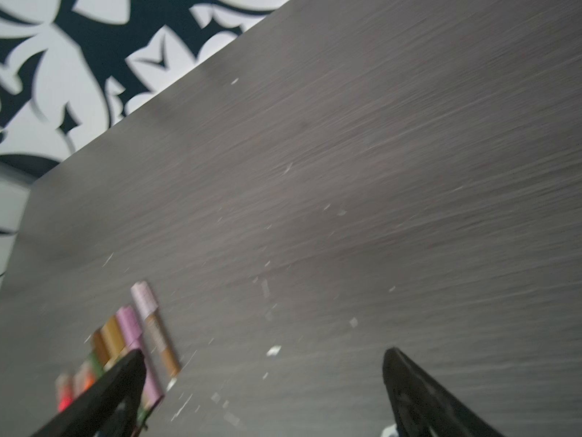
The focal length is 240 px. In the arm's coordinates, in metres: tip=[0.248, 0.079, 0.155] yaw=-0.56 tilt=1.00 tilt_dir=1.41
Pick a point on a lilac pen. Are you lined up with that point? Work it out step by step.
Lilac pen: pixel (132, 333)
Where the gripper would land, going straight down: (352, 347)
Offset right in the picture ≈ -0.284 m
Offset up in the picture ≈ 0.016 m
Picture right, in the arm's axes = (cos(yaw), sin(yaw)) = (cos(-0.56), sin(-0.56)) = (0.847, -0.531)
Picture up, in the arm's axes = (-sin(yaw), cos(yaw)) = (0.531, 0.847)
Move = offset right * picture right + offset up * picture up = -0.284 * (0.847, -0.531) + 0.016 * (0.531, 0.847) = (-0.232, 0.164) m
New position = tip + move = (0.248, 0.079) + (-0.232, 0.164) = (0.016, 0.243) m
Distance to move = sqrt((-0.232)^2 + 0.164^2) = 0.284 m
Lined up (within 0.02 m)? 0.284 >= 0.02, so no
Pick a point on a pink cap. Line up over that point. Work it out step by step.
Pink cap: pixel (142, 293)
Where the gripper would land, going straight down: (352, 347)
Offset right in the picture ≈ -0.284 m
Offset up in the picture ≈ 0.065 m
Picture right, in the arm's axes = (cos(yaw), sin(yaw)) = (cos(-0.56), sin(-0.56)) = (0.847, -0.531)
Picture up, in the arm's axes = (-sin(yaw), cos(yaw)) = (0.531, 0.847)
Move = offset right * picture right + offset up * picture up = -0.284 * (0.847, -0.531) + 0.065 * (0.531, 0.847) = (-0.206, 0.206) m
New position = tip + move = (0.248, 0.079) + (-0.206, 0.206) = (0.042, 0.285) m
Distance to move = sqrt((-0.206)^2 + 0.206^2) = 0.291 m
Lined up before the move (within 0.02 m)? 0.291 >= 0.02, so no
